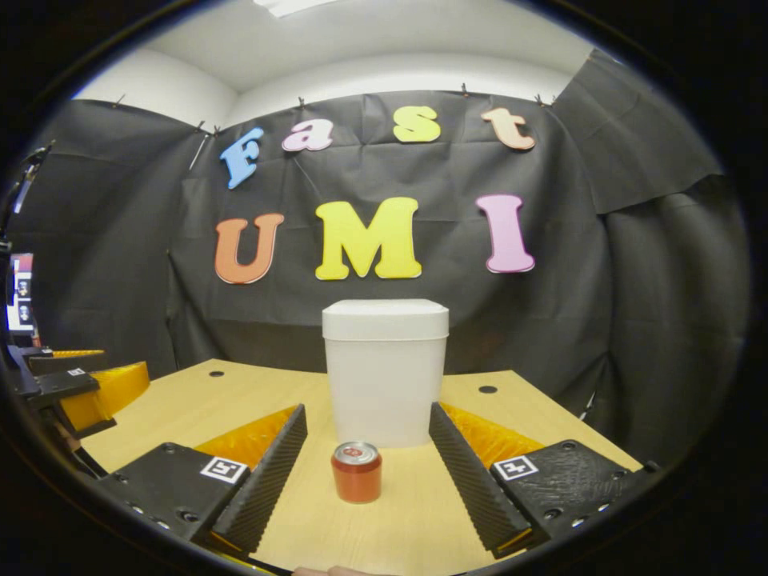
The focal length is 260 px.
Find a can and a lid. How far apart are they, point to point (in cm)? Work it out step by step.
Can: pixel (356, 461), depth ~ 24.1 cm
Lid: pixel (356, 318), depth ~ 36.3 cm
Gap in the image plane ~ 18.3 cm
Depth gap = 36.3 - 24.1 = 12.2 cm
Distance = sqrt(gap in the image plane**2 + depth gap**2) = sqrt(18.3**2 + 12.2**2) = 22.0 cm
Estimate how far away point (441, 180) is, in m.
0.767
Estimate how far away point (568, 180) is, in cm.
62.6
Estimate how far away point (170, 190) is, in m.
0.775
